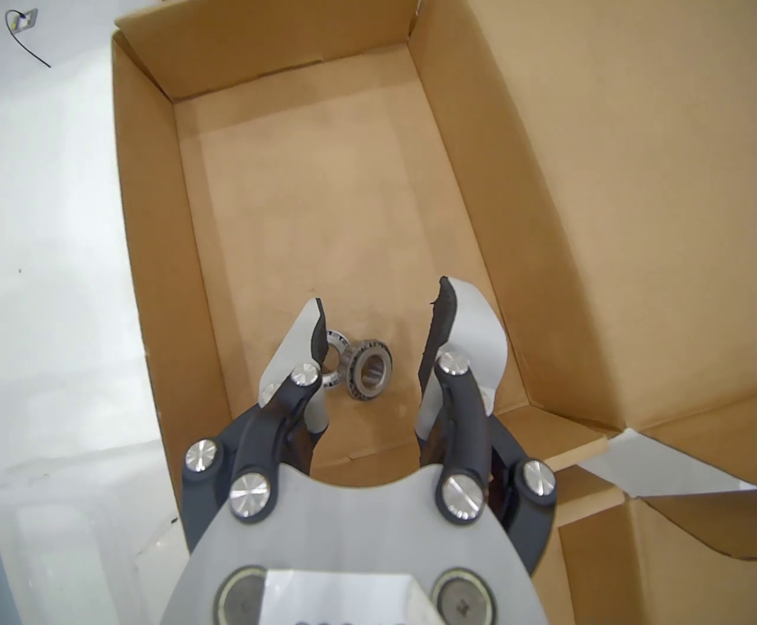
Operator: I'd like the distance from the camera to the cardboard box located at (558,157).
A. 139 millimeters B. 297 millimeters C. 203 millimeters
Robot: A. 139 millimeters
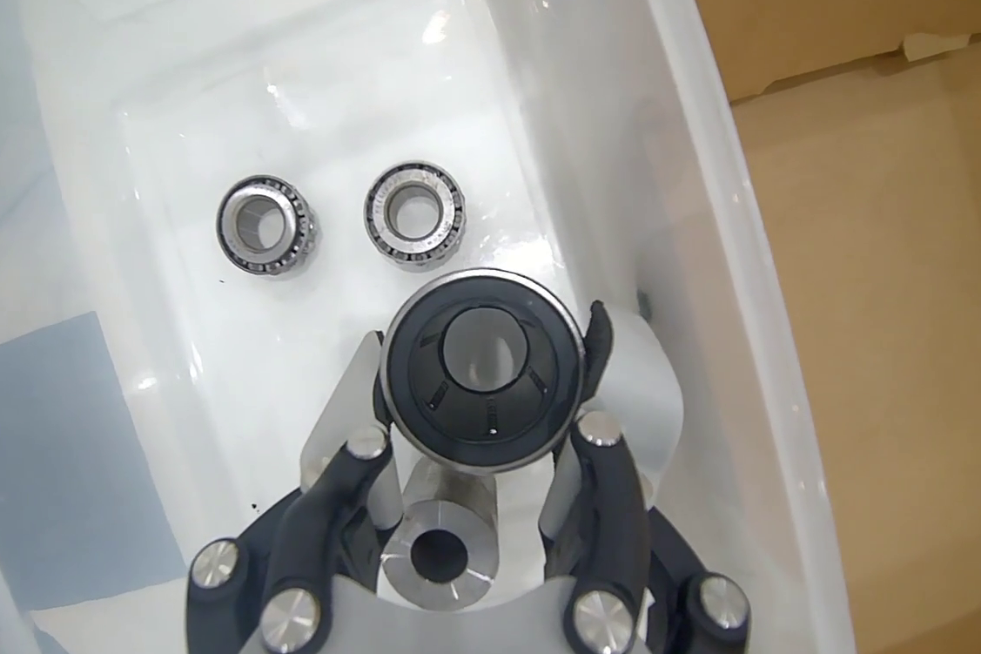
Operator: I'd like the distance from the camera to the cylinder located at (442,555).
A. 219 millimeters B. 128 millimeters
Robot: B. 128 millimeters
